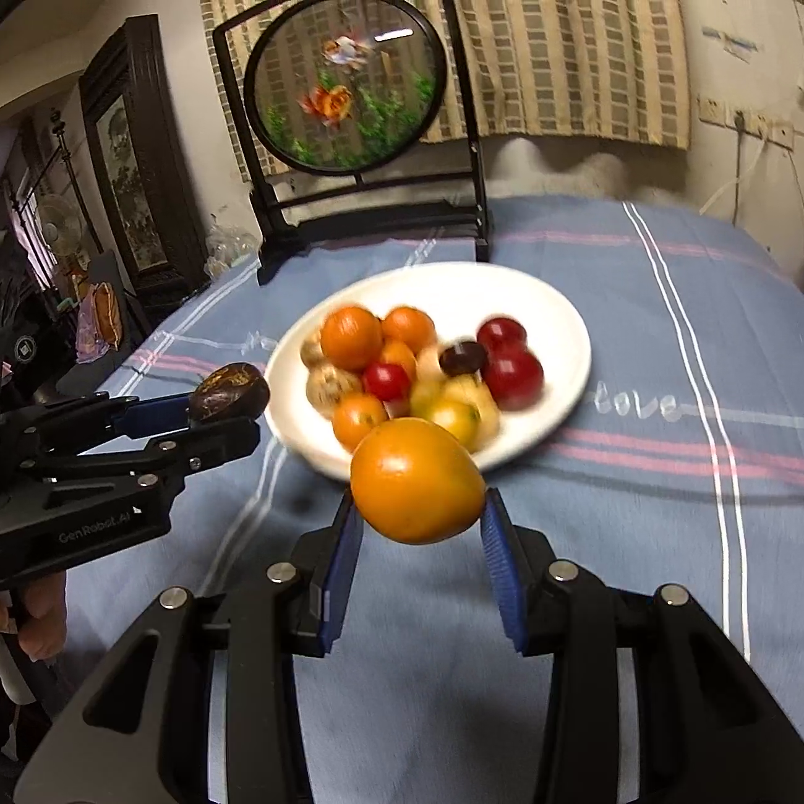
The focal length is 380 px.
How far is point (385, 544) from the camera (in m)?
0.208
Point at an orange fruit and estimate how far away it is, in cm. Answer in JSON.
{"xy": [417, 484], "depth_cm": 9.8}
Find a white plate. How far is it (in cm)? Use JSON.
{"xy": [461, 294], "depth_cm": 35.7}
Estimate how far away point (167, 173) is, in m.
1.070
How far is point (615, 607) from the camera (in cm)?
6.6
